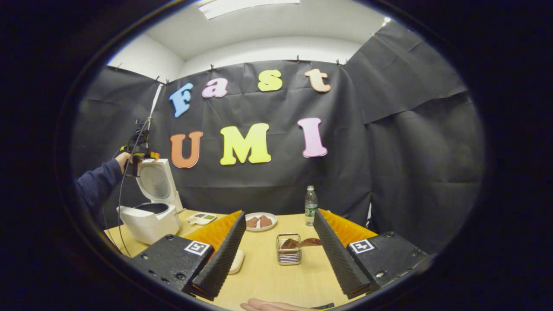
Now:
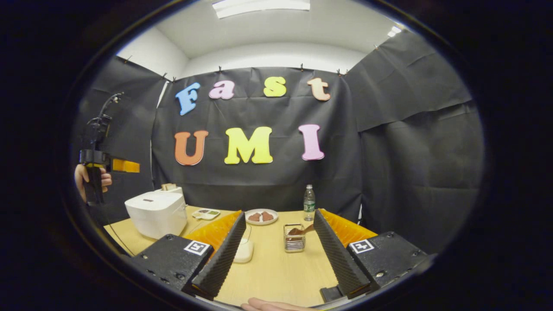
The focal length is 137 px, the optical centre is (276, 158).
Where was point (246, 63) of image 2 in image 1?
[239, 60]
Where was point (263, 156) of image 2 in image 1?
[261, 155]
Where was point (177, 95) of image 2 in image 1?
[170, 97]
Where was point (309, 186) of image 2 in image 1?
[310, 188]
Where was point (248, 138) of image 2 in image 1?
[244, 136]
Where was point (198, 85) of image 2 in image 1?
[190, 85]
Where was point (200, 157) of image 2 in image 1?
[196, 159]
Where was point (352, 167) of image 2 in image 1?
[360, 164]
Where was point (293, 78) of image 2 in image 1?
[290, 70]
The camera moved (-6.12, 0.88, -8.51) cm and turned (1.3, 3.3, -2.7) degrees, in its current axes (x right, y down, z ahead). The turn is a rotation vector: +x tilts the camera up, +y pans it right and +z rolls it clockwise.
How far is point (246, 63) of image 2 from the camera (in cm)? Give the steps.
In image 1: (239, 60)
Lens distortion: too large to triangulate
Depth by eye: about 107.7 cm
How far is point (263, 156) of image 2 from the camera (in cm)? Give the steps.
In image 1: (261, 155)
Lens distortion: small
With the camera's turn undone = (261, 155) rotated by (-1.3, -3.3, 2.7) degrees = (253, 157)
Parallax in x = 253 - 263 = -10 px
Pixels from centre = 253 - 276 = -23 px
Depth = (focal length * move right - pixels from centre * move ahead) / parallax = (137 * (-6.12) - (-23) * (-8.51)) / (-10) = (-838.44 - 195.73) / (-10) = -1034.17 / (-10) = 103.4 cm
